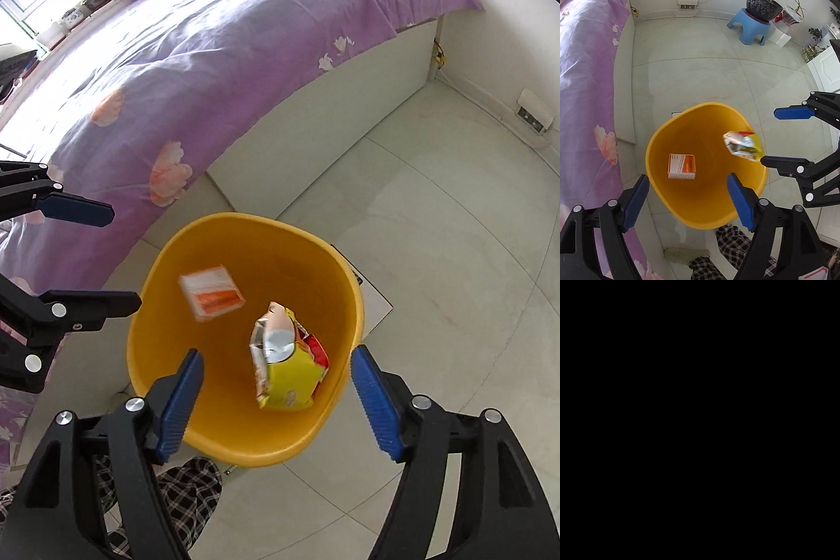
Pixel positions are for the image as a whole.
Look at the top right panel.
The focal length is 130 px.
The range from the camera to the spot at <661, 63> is 0.63 m.
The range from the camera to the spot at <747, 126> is 0.25 m.
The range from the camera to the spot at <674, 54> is 0.65 m.
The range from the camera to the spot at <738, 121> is 0.26 m.
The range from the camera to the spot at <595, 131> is 0.16 m.
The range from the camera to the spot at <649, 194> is 0.54 m.
